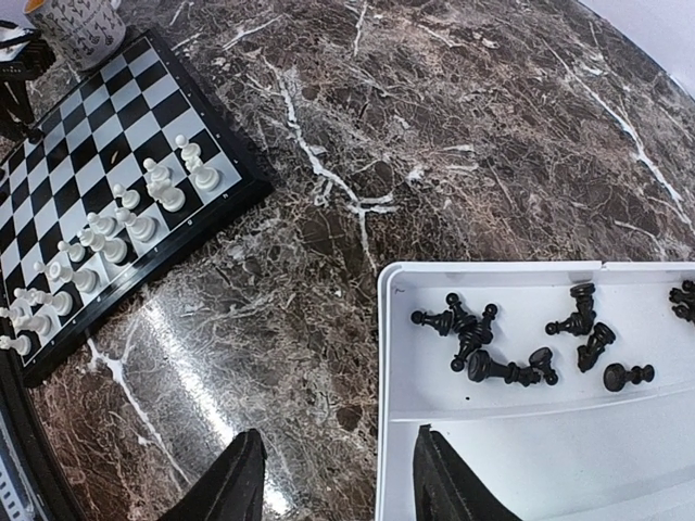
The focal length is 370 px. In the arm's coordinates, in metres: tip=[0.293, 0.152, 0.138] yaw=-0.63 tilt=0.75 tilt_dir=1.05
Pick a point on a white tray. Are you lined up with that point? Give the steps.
White tray: pixel (543, 468)
Where the gripper would land if lowered vertically: (359, 406)
Error right in the image ≈ 0.118 m
Error up in the image ≈ -0.049 m
Image right, in the arm's axes = (cos(yaw), sin(yaw)) = (cos(-0.63), sin(-0.63)) = (0.808, -0.589)
Image up, in the arm's axes = (-sin(yaw), cos(yaw)) = (0.589, 0.808)
Move = error right * image right + error up * image up = 0.118 * (0.808, -0.589) + (-0.049) * (0.589, 0.808) = (0.066, -0.109) m
Goal = tip + move = (0.293, 0.152) + (0.066, -0.109) = (0.359, 0.043) m
Distance to move = sqrt(0.066^2 + (-0.109)^2) = 0.127 m
Lined up (within 0.02 m)? 0.127 >= 0.02, so no
